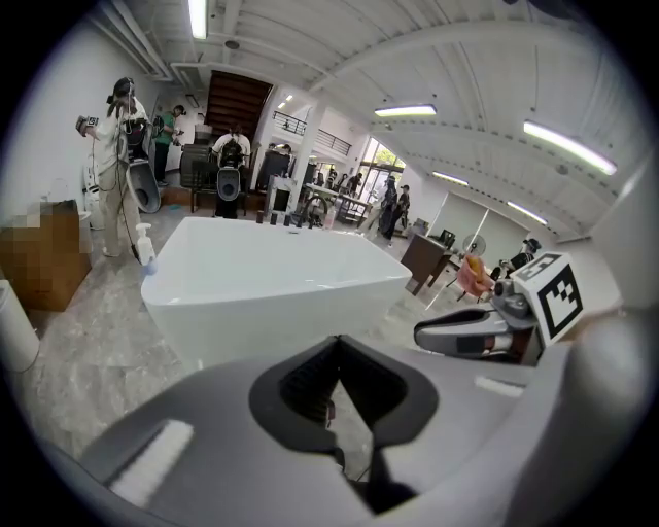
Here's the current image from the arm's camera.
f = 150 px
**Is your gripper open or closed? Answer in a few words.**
Partly open, with nothing held.

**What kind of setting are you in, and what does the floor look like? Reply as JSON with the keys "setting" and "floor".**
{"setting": "large indoor room with several people", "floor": "grey, marble-look"}

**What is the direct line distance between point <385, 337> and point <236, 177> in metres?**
2.61 metres

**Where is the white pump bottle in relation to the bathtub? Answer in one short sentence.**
The white pump bottle is at the left edge of the bathtub.

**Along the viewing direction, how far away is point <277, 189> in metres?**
2.62 metres

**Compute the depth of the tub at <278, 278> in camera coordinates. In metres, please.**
1.18 metres

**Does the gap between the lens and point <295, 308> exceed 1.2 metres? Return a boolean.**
false

